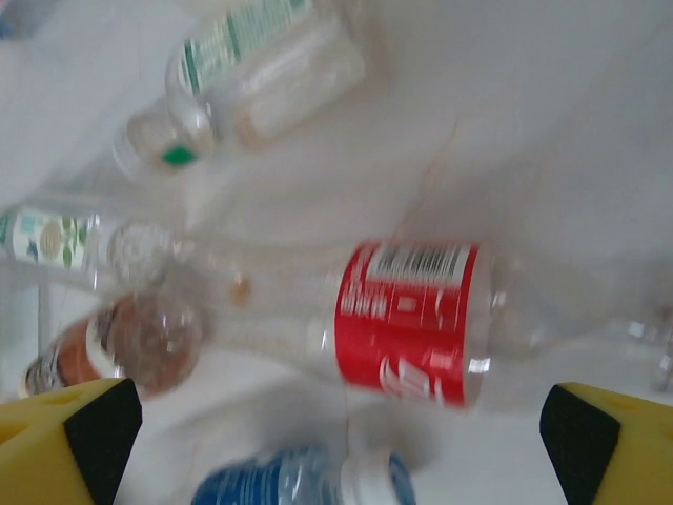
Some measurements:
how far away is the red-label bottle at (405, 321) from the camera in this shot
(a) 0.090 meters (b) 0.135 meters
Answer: b
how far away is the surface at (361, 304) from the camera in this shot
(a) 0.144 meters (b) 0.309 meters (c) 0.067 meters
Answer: a
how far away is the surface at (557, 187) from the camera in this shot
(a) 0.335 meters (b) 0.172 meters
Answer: b
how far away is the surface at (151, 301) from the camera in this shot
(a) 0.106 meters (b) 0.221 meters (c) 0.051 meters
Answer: b
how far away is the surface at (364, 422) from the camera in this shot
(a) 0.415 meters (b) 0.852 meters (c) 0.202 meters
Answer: c
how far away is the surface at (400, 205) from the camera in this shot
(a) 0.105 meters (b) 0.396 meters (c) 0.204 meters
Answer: c
